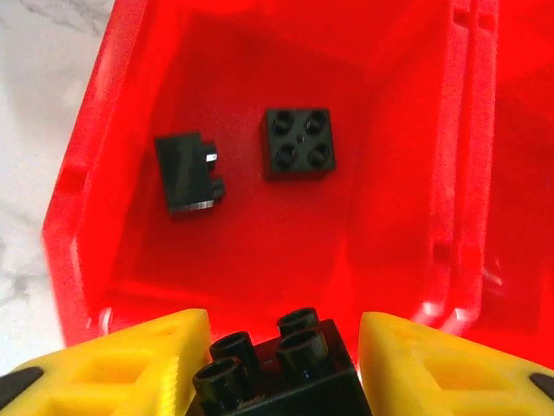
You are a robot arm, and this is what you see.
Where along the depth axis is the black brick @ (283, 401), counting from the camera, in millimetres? 69 millimetres
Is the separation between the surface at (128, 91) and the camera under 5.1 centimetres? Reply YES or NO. NO
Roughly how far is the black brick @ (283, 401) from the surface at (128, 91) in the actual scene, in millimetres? 101 millimetres
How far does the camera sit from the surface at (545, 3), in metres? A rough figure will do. 0.16 metres
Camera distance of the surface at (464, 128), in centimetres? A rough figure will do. 13 centimetres
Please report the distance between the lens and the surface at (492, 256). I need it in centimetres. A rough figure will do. 21 centimetres
